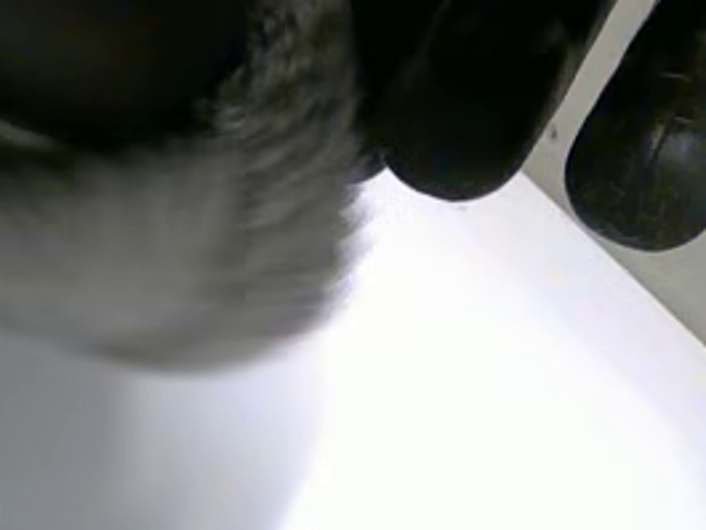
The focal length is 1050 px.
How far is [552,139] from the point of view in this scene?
653mm

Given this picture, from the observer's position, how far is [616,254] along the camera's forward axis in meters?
0.665

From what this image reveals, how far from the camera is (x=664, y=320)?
0.641 m

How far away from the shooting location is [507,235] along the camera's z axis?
21.60 inches

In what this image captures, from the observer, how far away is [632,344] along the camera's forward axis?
1.851 ft

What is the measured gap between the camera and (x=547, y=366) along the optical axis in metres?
0.458

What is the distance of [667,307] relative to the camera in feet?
2.213
